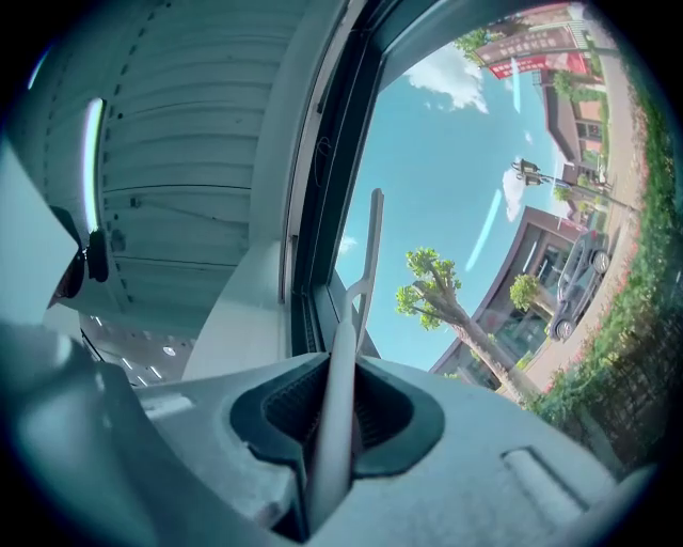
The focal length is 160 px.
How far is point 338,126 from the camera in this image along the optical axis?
0.895ft

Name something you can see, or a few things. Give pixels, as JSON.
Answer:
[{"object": "blade", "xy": [374, 246]}]

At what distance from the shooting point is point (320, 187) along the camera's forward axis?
335 millimetres

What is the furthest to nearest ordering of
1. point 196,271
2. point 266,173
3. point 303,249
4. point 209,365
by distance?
point 196,271
point 266,173
point 303,249
point 209,365

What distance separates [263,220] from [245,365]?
1.02 metres

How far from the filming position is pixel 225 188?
1001 mm

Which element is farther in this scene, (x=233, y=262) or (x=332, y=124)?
(x=233, y=262)

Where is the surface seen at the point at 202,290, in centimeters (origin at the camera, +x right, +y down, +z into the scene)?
(-139.5, 13.9, 130.9)

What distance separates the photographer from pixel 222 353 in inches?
11.12

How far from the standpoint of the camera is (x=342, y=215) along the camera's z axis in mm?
400

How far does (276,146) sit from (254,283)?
905 mm

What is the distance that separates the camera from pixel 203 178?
90.6 centimetres

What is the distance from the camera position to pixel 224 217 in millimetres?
1099

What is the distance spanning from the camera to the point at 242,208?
1.11m

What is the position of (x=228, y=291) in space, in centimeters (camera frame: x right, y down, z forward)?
(-37.2, 4.9, 46.5)

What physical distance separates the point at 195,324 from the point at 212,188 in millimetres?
1410

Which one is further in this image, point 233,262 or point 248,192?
point 233,262

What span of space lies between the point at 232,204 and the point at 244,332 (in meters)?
1.19
